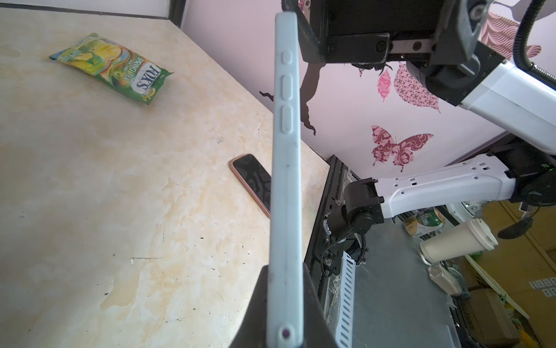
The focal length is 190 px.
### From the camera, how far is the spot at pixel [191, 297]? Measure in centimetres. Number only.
25.9

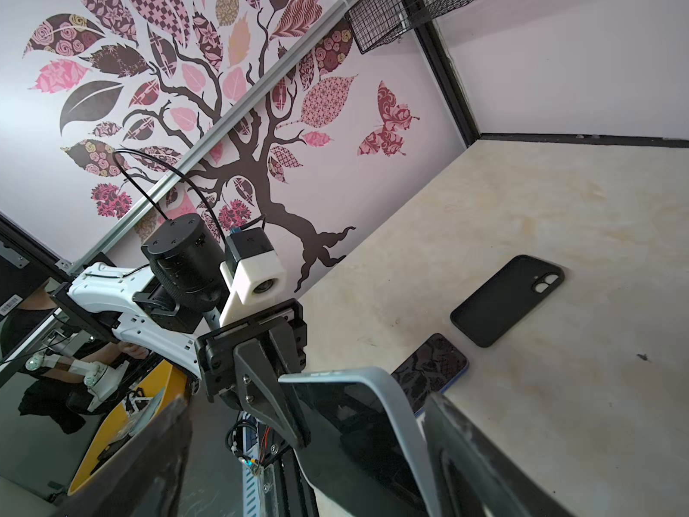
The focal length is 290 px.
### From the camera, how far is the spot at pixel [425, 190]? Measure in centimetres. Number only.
79.4

